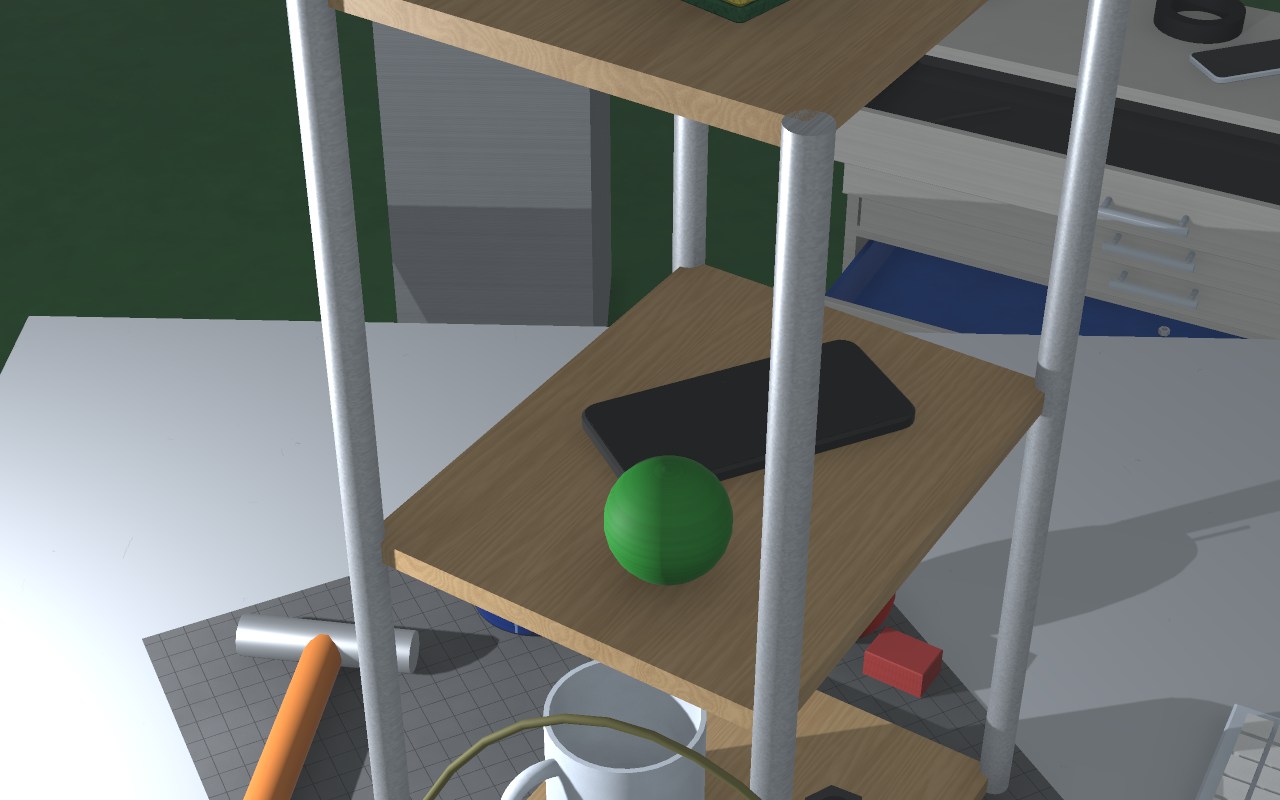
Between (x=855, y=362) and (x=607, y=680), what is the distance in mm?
248

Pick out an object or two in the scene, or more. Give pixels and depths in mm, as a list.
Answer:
- hammer (305,687): 1222 mm
- phone (737,414): 989 mm

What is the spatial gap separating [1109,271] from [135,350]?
1.398 metres

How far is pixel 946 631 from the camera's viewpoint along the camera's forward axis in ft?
4.267

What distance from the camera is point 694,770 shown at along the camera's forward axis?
3.597 ft

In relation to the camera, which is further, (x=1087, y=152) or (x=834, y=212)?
(x=834, y=212)

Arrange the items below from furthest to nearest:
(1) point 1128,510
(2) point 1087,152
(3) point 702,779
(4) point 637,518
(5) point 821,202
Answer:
(1) point 1128,510 → (3) point 702,779 → (2) point 1087,152 → (4) point 637,518 → (5) point 821,202

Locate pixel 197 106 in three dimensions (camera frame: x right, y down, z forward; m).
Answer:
(-0.737, -0.489, 3.399)

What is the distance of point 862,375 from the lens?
101.5 cm

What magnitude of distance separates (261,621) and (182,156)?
212.5 centimetres

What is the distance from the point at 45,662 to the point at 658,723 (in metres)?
0.401

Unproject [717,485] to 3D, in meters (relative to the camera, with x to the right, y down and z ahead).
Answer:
(0.034, 0.037, 0.883)

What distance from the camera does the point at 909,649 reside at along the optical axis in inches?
49.50

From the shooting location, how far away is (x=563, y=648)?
1286 millimetres

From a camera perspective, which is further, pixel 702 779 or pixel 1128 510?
pixel 1128 510

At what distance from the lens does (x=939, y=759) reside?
3.915ft

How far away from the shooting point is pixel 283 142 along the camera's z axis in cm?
330.2

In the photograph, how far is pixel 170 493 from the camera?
141.2 centimetres
